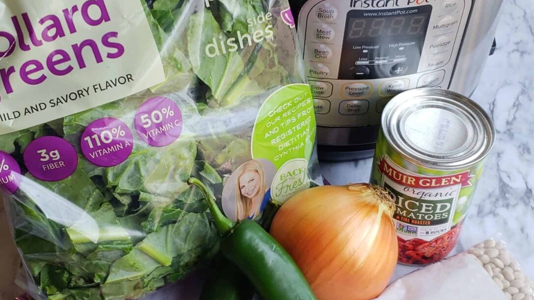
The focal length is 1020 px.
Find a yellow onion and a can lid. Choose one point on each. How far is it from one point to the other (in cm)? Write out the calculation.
Yellow onion: pixel (341, 240), depth ≈ 67.7 cm
Can lid: pixel (438, 129), depth ≈ 68.6 cm
Difference across the image ≈ 10.0 cm
Depth difference = 68.6 - 67.7 = 0.9 cm
Straight-line distance = √(difference across the image² + depth difference²) = √(10.0² + 0.9²) = 10.0 cm
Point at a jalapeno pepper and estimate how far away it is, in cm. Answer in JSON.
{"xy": [273, 279], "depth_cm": 65.7}
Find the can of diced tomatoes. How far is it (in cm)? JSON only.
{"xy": [430, 167], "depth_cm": 65.3}
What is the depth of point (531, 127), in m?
0.828
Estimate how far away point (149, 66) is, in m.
0.628
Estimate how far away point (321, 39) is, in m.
0.680
